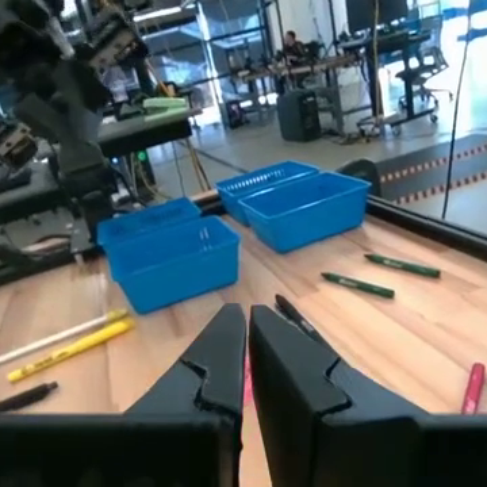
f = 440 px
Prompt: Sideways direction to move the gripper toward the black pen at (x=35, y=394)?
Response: left

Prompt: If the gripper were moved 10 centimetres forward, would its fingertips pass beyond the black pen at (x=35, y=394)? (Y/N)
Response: N.

